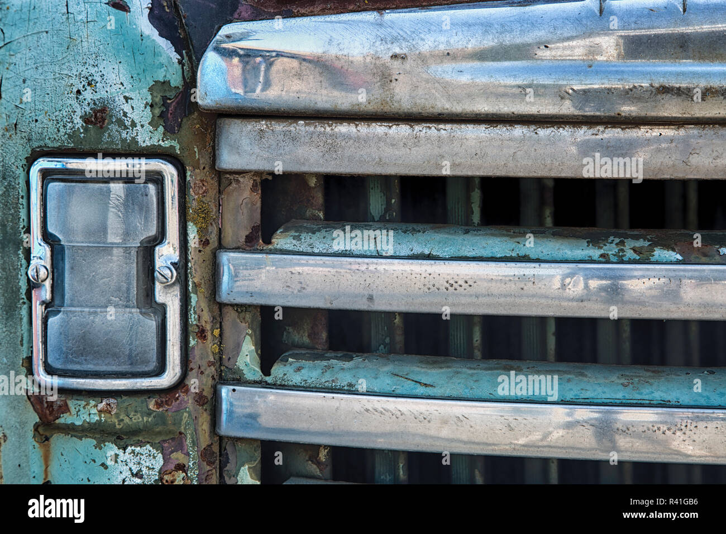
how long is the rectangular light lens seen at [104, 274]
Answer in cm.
around 11.2 centimeters
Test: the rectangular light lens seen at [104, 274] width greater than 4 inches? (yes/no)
No.
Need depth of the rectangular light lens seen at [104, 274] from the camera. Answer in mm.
Roughly 365 millimeters from the viewpoint.
